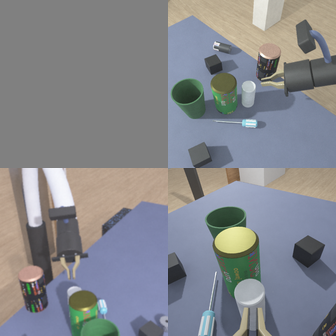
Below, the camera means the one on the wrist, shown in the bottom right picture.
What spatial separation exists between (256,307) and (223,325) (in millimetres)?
100

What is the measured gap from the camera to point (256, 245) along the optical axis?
0.19m

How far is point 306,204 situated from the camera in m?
0.51

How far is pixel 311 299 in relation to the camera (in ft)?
0.85

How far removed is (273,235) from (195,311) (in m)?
0.26

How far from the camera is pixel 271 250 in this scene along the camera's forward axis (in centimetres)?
35.4

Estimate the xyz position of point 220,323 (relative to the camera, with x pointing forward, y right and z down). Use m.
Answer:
(0.241, -0.052, 0.118)

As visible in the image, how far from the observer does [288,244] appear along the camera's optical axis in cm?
36.5

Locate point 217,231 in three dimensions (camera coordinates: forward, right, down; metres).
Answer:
(0.256, -0.060, -0.037)

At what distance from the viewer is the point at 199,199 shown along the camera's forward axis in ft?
1.96

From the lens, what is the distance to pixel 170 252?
0.38 metres

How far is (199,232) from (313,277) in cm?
33.1

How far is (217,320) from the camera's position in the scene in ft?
0.81

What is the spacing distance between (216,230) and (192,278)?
0.13 meters

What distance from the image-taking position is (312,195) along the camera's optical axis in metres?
2.26

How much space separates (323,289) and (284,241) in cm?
15.1

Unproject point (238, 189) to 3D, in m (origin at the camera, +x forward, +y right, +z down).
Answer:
(0.644, -0.060, -0.280)
